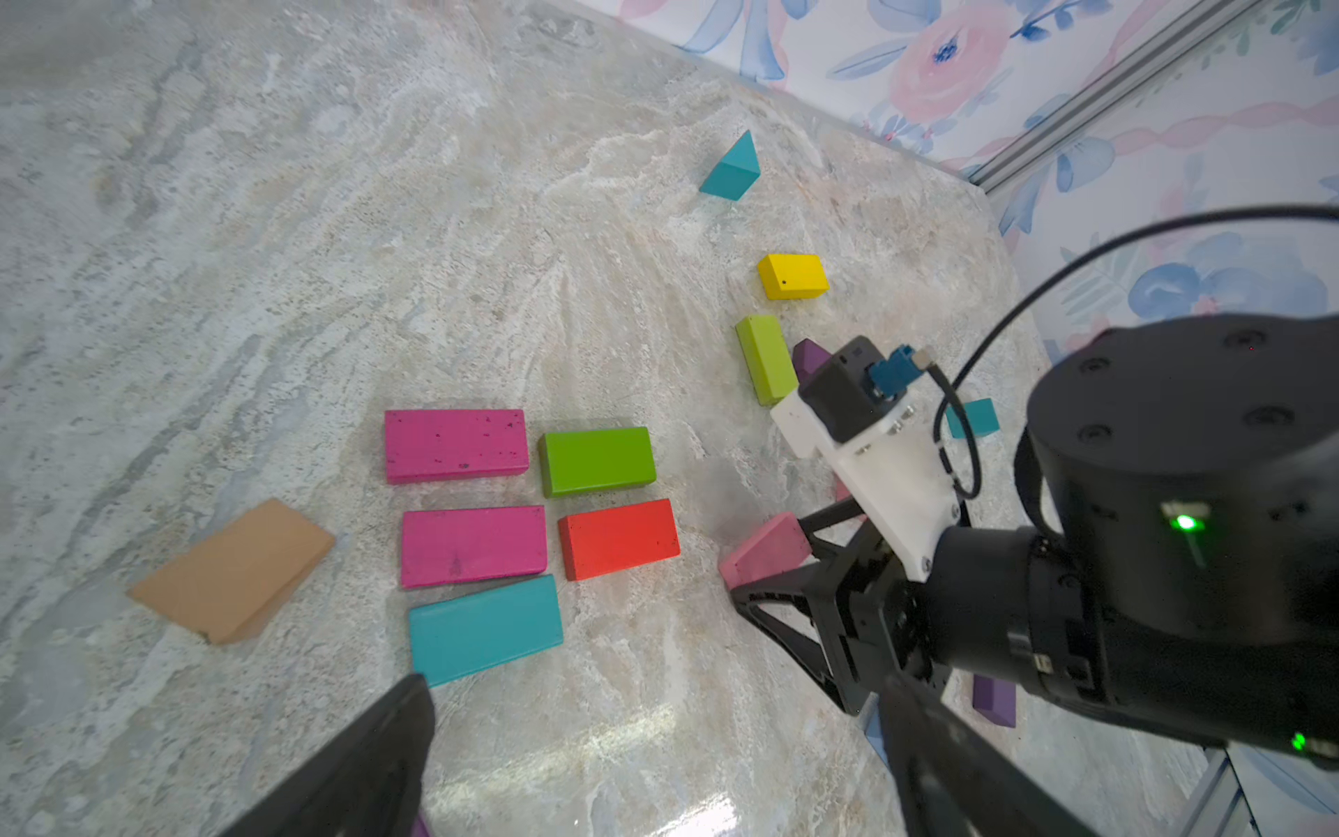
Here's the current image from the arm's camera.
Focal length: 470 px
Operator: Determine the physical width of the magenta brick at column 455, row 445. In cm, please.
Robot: That'd be about 3.0cm.
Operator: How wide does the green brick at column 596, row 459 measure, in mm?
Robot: Something like 30mm.
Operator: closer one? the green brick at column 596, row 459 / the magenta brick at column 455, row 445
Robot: I'd say the magenta brick.
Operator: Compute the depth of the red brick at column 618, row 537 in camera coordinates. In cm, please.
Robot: Roughly 23.8cm.
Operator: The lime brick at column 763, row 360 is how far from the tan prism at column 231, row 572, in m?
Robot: It's about 0.289m.
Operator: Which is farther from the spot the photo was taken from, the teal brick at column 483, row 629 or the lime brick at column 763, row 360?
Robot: The lime brick is farther.
